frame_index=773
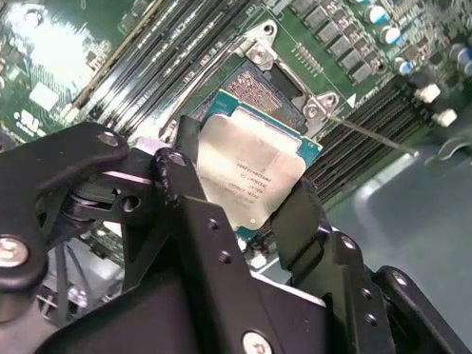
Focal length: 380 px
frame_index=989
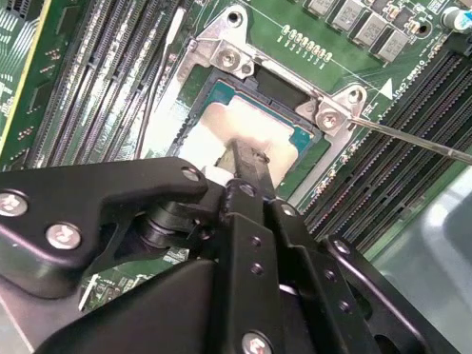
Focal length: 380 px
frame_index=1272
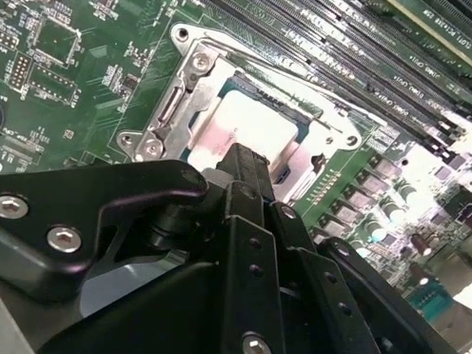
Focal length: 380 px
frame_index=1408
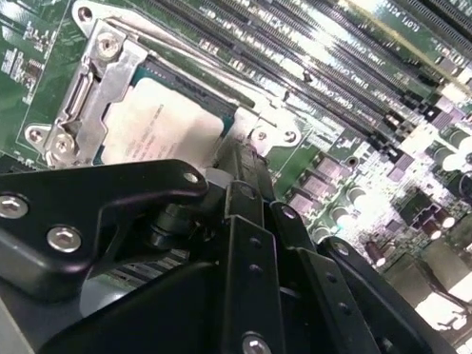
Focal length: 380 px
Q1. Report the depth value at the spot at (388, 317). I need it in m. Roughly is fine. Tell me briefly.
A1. 0.10 m, roughly.

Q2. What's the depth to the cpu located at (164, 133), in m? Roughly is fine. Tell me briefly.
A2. Approximately 0.16 m.

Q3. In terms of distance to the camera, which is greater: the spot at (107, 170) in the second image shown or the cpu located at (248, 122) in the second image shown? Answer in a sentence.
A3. It would be the cpu located at (248, 122) in the second image shown.

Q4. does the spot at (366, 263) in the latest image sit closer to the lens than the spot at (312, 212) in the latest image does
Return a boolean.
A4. True

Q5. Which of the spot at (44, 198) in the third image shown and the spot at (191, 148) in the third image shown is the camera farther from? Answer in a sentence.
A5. The farther one is the spot at (191, 148) in the third image shown.

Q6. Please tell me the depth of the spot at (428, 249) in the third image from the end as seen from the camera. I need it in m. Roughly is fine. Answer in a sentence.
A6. The camera is 0.17 m from the spot at (428, 249) in the third image from the end.

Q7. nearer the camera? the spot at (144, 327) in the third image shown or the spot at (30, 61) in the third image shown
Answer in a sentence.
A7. The spot at (144, 327) in the third image shown is nearer.

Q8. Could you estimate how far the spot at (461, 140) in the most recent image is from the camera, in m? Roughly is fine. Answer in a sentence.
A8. That's 0.17 m.

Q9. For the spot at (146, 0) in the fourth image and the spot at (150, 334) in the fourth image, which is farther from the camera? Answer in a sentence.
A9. I'd go with the spot at (146, 0) in the fourth image.

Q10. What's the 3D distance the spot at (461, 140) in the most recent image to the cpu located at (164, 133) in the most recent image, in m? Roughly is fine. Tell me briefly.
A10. Approximately 0.13 m.

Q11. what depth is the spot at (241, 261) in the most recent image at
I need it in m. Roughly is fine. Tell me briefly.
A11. Close to 0.08 m.

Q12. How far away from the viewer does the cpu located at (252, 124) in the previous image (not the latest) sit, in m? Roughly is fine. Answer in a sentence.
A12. That's 0.17 m.

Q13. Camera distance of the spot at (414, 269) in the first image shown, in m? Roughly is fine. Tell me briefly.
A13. Close to 0.20 m.

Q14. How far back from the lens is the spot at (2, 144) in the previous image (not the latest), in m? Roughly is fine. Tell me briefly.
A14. Around 0.18 m.

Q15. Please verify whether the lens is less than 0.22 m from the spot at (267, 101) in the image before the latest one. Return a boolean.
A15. True

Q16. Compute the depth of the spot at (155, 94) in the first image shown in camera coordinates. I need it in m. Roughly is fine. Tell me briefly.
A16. 0.22 m, roughly.

